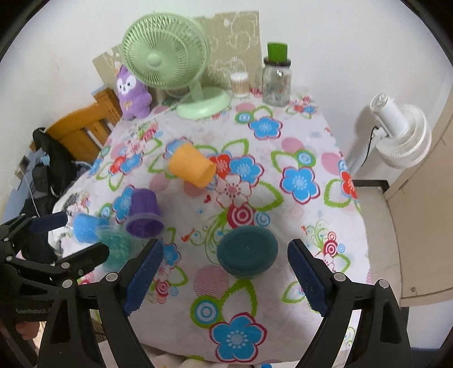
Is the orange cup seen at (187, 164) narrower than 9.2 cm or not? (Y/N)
Y
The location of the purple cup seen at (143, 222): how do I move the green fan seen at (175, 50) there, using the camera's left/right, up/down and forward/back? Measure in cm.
4.5 to the left, 33.4 down, 3.4 forward
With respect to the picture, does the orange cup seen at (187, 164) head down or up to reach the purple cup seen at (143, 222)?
down
